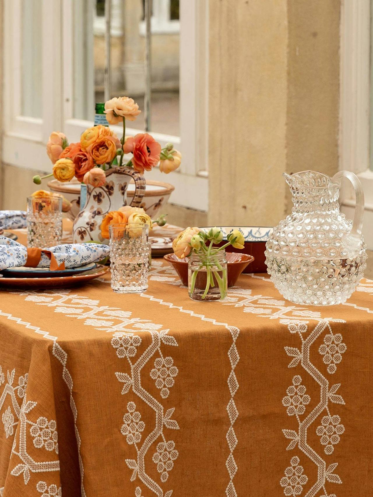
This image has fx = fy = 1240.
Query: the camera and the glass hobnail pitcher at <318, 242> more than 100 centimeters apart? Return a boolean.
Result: True
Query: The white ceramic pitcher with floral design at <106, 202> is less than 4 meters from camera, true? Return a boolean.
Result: True
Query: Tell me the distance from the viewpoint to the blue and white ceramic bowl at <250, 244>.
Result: Around 276.8 centimeters
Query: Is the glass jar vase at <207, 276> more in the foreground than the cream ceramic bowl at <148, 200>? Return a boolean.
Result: True
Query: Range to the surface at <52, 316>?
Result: Around 235.4 centimeters
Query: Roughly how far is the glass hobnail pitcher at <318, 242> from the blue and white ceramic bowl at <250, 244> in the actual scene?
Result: Around 37.5 centimeters
